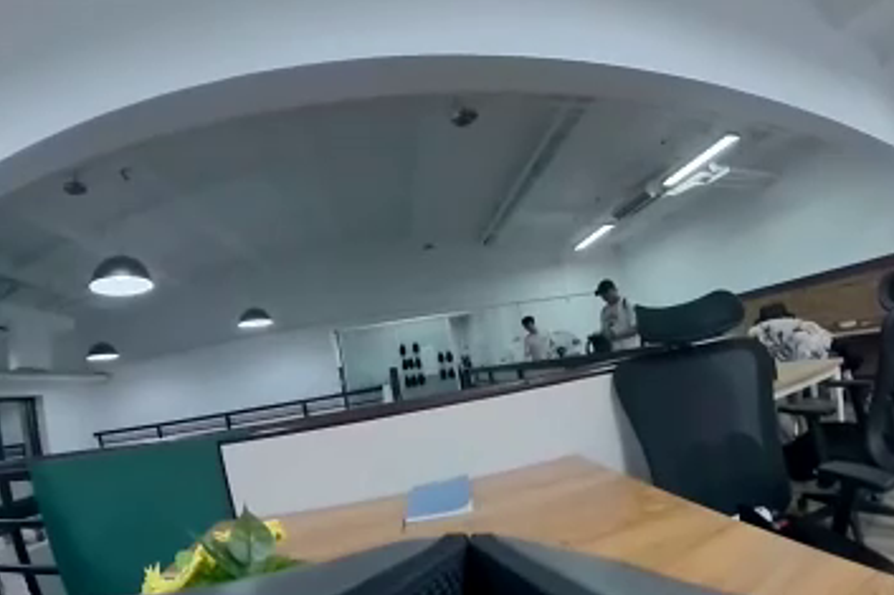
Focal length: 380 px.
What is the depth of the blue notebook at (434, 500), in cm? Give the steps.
Actual size ~ 15.5 cm
Edge pixels: (406, 506), (473, 493)
Size in pixels = sqrt((473 - 406)**2 + (506 - 493)**2) = 68 px
Distance from the camera = focal length * actual size / size in pixels = 380 * 15.5 / 68 = 86.6 cm
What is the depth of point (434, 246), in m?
5.774
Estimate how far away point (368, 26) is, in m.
1.103
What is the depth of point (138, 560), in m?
0.814
